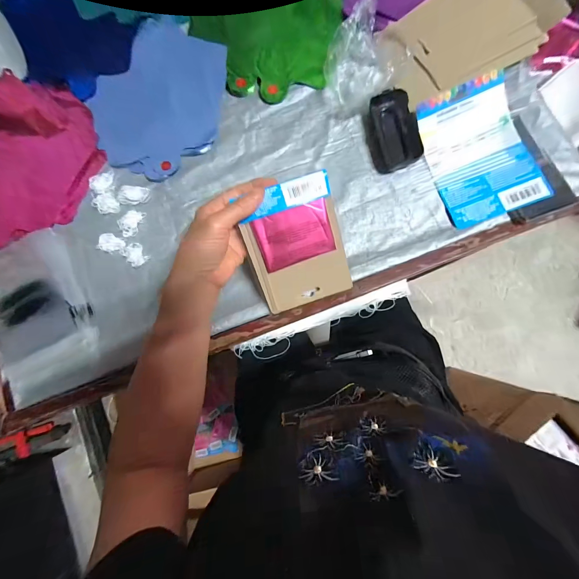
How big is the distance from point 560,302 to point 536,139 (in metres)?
0.954

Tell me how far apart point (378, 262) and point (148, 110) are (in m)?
0.431

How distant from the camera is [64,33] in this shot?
0.455 meters

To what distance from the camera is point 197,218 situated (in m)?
0.314

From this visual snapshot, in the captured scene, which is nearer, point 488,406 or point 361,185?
point 361,185

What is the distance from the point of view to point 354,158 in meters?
0.400

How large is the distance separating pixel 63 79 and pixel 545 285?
1.461 metres

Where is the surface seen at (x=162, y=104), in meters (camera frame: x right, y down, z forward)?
(-0.204, -0.297, 0.440)

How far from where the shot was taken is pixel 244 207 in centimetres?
29.1

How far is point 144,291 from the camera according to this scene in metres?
0.407

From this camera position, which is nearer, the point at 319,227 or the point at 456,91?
the point at 319,227

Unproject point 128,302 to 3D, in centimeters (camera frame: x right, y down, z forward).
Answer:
(-23.7, 1.9, 40.3)

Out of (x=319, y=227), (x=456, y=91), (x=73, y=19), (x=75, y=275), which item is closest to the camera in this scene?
(x=319, y=227)

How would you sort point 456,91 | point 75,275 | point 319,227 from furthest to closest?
point 75,275, point 456,91, point 319,227

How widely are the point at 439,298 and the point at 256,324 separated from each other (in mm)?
908

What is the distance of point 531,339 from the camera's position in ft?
3.281

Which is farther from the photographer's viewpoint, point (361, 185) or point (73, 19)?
point (73, 19)

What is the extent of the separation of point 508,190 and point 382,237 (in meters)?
0.168

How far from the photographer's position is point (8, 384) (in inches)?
14.92

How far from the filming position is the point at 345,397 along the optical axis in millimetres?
327

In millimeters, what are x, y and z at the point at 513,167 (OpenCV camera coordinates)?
(291, -159, 357)

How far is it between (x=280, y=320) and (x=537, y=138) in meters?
0.428

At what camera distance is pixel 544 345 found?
3.276 feet
